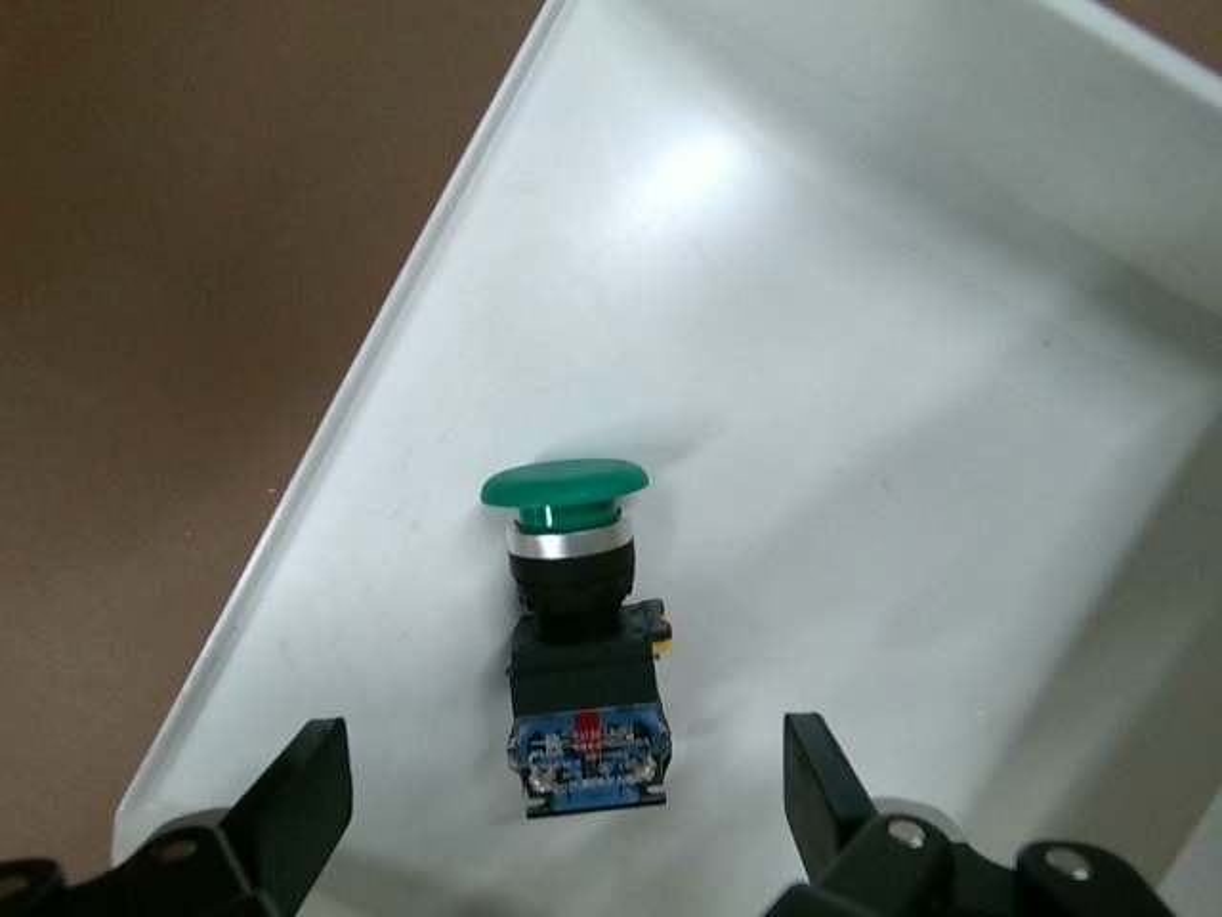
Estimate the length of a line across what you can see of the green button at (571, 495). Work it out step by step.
True span ≈ 3.4 cm
Opposite edges: (486, 502), (638, 490)
Span in the image = √((638 − 486)² + (502 − 490)²) = 152 px
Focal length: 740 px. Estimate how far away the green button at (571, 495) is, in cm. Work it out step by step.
Depth = focal length × true span ÷ span in the image = 740 × 3.4 ÷ 152 = 16.6 cm
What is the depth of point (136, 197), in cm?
26.2
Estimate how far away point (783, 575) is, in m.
0.20
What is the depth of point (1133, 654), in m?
0.19
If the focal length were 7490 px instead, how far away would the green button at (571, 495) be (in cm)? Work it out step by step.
Depth = focal length × true span ÷ span in the image = 7490 × 3.4 ÷ 152 = 167.5 cm
